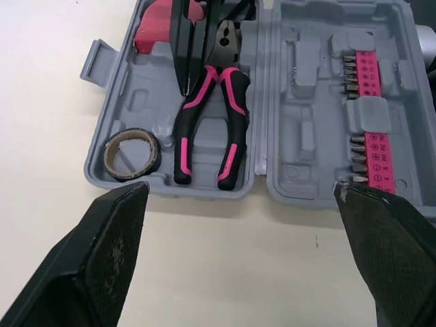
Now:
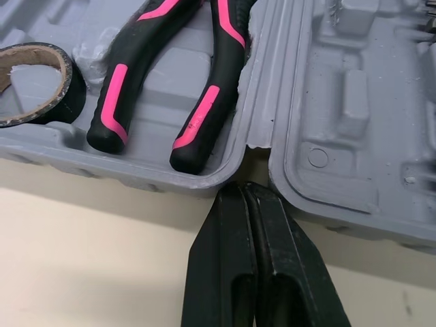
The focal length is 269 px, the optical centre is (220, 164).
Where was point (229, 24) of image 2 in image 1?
[235, 104]
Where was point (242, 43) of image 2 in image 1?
[244, 114]
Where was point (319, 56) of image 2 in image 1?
[287, 111]
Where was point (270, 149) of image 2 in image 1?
[266, 174]
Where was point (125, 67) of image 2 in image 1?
[186, 139]
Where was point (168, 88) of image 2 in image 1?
[207, 143]
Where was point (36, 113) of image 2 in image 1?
[145, 169]
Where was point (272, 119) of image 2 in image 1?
[265, 159]
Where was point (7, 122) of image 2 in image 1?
[132, 176]
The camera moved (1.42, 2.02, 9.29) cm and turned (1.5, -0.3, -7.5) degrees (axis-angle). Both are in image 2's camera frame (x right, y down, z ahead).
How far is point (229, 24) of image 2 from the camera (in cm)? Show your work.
In image 1: (235, 104)
Lens distortion: small
With the camera's turn undone = (235, 104) rotated by (-1.5, 0.3, 7.5) degrees = (244, 114)
Parallax in y = 114 − 24 = 90 px
Pixels from centre = 114 − 164 = -50 px
Depth = (focal length × move down − pixels from centre × move ahead) / parallax = (269 × 2.02 − (-50) × 9.29) / 90 = (543.38 − (-464.5)) / 90 = 1007.88 / 90 = 11.2 cm
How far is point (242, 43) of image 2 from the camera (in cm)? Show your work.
In image 1: (244, 114)
Lens distortion: small
With the camera's turn undone = (244, 114) rotated by (-1.5, 0.3, 7.5) degrees = (251, 125)
Parallax in y = 125 − 43 = 82 px
Pixels from centre = 125 − 164 = -39 px
Depth = (focal length × move down − pixels from centre × move ahead) / parallax = (269 × 2.02 − (-39) × 9.29) / 82 = (543.38 − (-362.31)) / 82 = 905.69 / 82 = 11.0 cm
